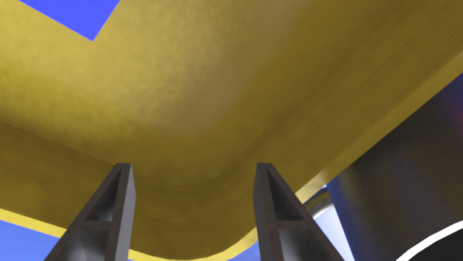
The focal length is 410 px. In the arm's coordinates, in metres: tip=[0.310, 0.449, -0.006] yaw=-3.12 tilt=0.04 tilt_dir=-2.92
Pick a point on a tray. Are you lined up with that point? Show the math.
Tray: at (176, 72)
Going straight down, the gripper lands at: (187, 51)
Gap right in the image ~ -0.004 m
Gap up in the image ~ -0.010 m
Image right, in the arm's axes = (cos(yaw), sin(yaw)) = (cos(-3.12), sin(-3.12)) = (-1.000, -0.022)
Image up, in the arm's axes = (-sin(yaw), cos(yaw)) = (0.022, -1.000)
Move = gap right * image right + gap up * image up = -0.004 * (-1.000, -0.022) + (-0.010) * (0.022, -1.000) = (0.004, 0.010) m
New position = tip + move = (0.310, 0.449) + (0.004, 0.010) = (0.314, 0.459) m
Length of the move = sqrt(0.004**2 + 0.010**2) = 0.011 m
Lined up (within 0.02 m)? 0.011 < 0.02, so yes
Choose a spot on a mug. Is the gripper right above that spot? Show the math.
Mug: at (418, 183)
Going straight down, the gripper lands at: (187, 51)
Gap right in the image ~ 0.067 m
Gap up in the image ~ -0.011 m
Image right, in the arm's axes = (cos(yaw), sin(yaw)) = (cos(-3.12), sin(-3.12)) = (-1.000, -0.022)
Image up, in the arm's axes = (-sin(yaw), cos(yaw)) = (0.022, -1.000)
Move = gap right * image right + gap up * image up = 0.067 * (-1.000, -0.022) + (-0.011) * (0.022, -1.000) = (-0.067, 0.010) m
New position = tip + move = (0.310, 0.449) + (-0.067, 0.010) = (0.243, 0.459) m
Length of the move = sqrt((-0.067)**2 + 0.010**2) = 0.068 m
Lined up (within 0.02 m)? 0.068 >= 0.02, so no
